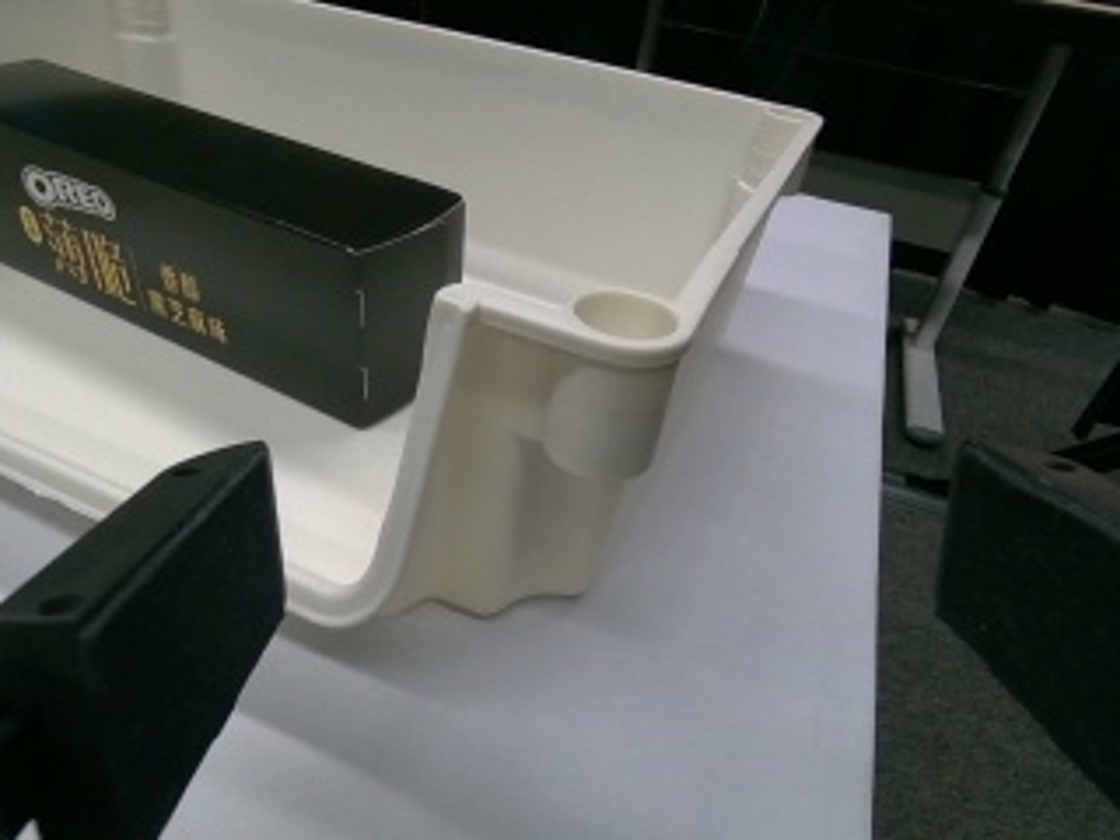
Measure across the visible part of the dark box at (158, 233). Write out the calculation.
Physical size ≈ 6.8 cm
Opposite edges: (130, 319), (199, 113)
Size in pixels = √((199 − 130)² + (319 − 113)²) = 217 px
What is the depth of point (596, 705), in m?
0.154
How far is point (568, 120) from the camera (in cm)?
28.6
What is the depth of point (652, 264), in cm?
29.5
